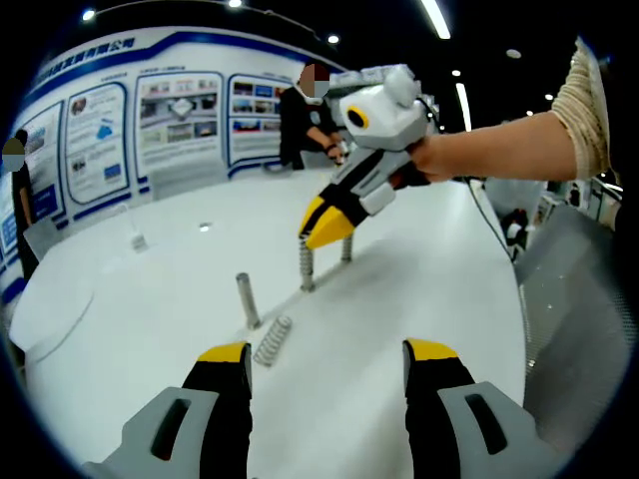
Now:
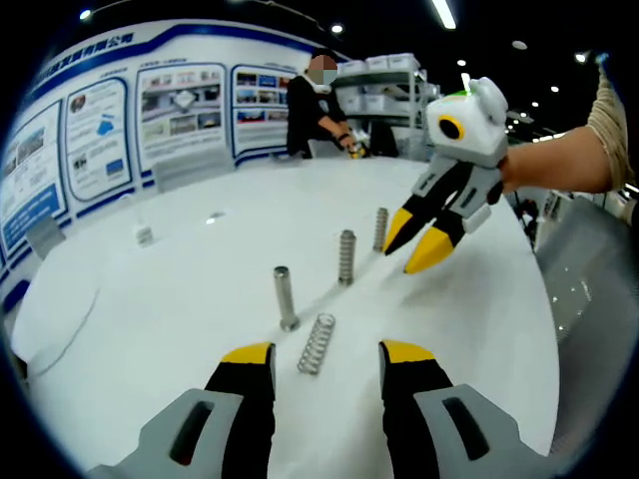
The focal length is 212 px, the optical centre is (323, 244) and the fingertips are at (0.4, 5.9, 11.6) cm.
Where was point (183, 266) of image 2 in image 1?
[171, 272]
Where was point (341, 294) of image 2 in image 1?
[303, 299]
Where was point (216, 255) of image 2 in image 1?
[200, 263]
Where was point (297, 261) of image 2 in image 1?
[266, 269]
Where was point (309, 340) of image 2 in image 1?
[265, 337]
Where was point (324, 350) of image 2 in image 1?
[279, 345]
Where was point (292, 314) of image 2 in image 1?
[255, 315]
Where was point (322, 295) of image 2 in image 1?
[286, 300]
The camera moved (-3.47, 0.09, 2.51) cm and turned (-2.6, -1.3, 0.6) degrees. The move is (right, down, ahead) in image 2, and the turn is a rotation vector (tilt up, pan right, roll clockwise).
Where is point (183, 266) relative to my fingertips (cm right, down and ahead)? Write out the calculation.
Same point in image 1: (171, 272)
Lens distortion: too large to triangulate
Estimated depth: about 24.3 cm
Right of the camera: about -19.2 cm
Down from the camera: about 3.0 cm
From the fingertips = (right, down, depth) - fingertips = (-19.2, 3.0, 24.3) - (0.4, 5.9, 11.6) = (-19.6, -2.9, 12.7) cm
Between the fingers? no
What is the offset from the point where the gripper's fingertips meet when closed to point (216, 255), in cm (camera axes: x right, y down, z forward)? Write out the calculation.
Same point in image 1: (200, 263)
Lens distortion: too large to triangulate
Estimated depth: about 27.0 cm
Right of the camera: about -15.0 cm
Down from the camera: about 1.6 cm
From the fingertips = (right, down, depth) - fingertips = (-15.0, 1.6, 27.0) - (0.4, 5.9, 11.6) = (-15.4, -4.3, 15.4) cm
Between the fingers? no
